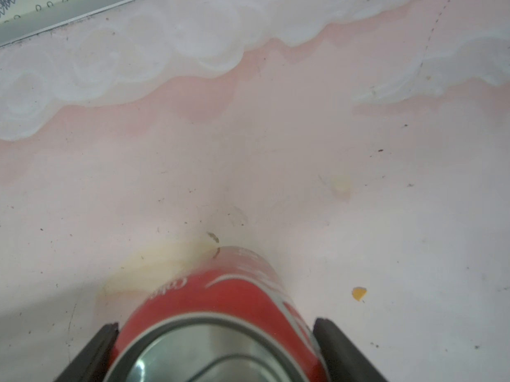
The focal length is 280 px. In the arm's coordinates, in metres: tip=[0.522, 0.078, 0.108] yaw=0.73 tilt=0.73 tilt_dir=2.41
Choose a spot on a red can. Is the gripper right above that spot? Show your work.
Red can: pixel (217, 362)
Going straight down, the gripper lands at: (216, 337)
Offset right in the image ≈ 0.003 m
Offset up in the image ≈ 0.002 m
Image right, in the arm's axes = (cos(yaw), sin(yaw)) = (cos(0.73), sin(0.73)) = (0.745, 0.667)
Image up, in the arm's axes = (-sin(yaw), cos(yaw)) = (-0.667, 0.745)
Move = offset right * image right + offset up * image up = 0.003 * (0.745, 0.667) + 0.002 * (-0.667, 0.745) = (0.001, 0.003) m
Target = tip + move = (0.522, 0.078) + (0.001, 0.003) = (0.523, 0.081) m
Length of the move = sqrt(0.001^2 + 0.003^2) = 0.003 m
Lined up (within 0.02 m)? 0.003 < 0.02, so yes
